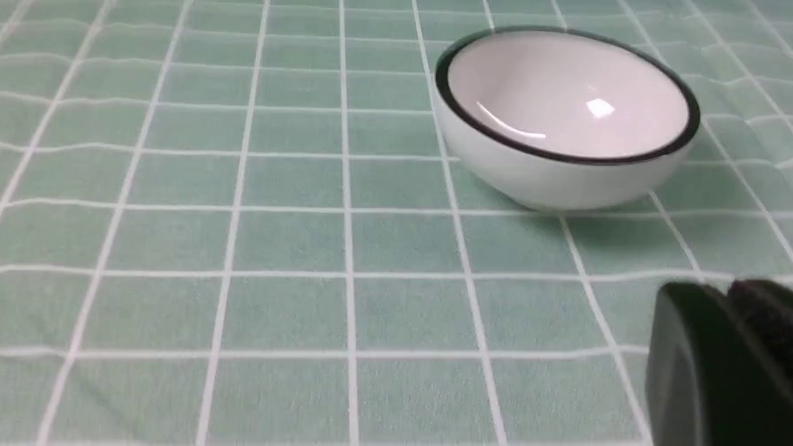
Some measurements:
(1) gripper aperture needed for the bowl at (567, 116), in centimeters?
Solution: 11.0 centimeters
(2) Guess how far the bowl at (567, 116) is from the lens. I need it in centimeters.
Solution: 38.0 centimeters
